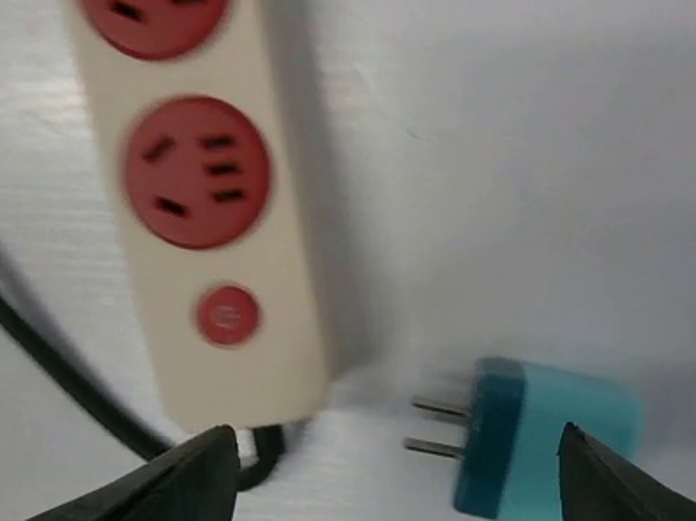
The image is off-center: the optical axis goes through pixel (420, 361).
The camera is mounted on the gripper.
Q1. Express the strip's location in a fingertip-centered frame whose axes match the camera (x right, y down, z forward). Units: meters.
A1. (-0.047, -0.064, 0.020)

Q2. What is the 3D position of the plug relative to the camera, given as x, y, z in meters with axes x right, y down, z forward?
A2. (0.034, 0.022, 0.185)

